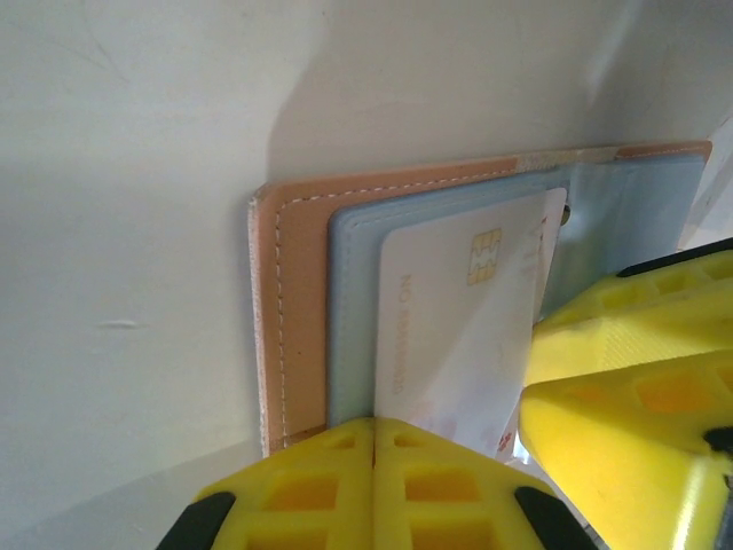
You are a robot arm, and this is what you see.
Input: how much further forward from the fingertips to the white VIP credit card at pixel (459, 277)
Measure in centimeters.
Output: about 1.5 centimeters
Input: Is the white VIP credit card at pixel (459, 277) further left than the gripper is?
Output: nope
